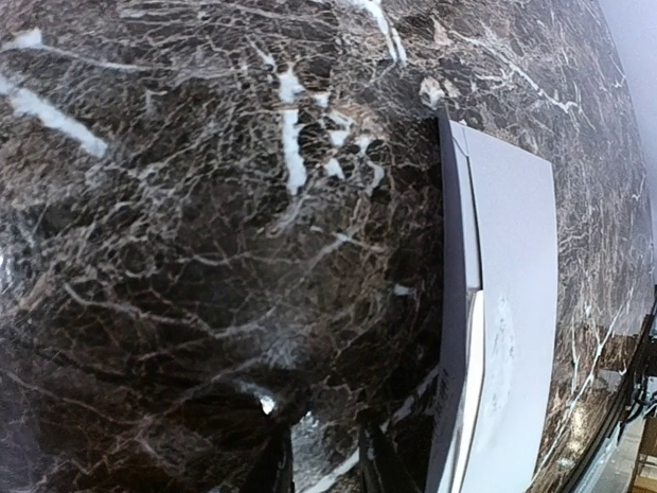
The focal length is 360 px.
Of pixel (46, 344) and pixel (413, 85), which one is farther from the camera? Pixel (413, 85)
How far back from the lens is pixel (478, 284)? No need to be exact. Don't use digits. Six inches
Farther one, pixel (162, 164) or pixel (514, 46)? Pixel (514, 46)
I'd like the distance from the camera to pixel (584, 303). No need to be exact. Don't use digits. Nine inches
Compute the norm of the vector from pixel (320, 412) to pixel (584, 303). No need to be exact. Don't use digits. Nine inches
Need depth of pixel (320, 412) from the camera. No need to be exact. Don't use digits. Four inches
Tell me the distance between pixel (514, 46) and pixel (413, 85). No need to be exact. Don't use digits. Five inches
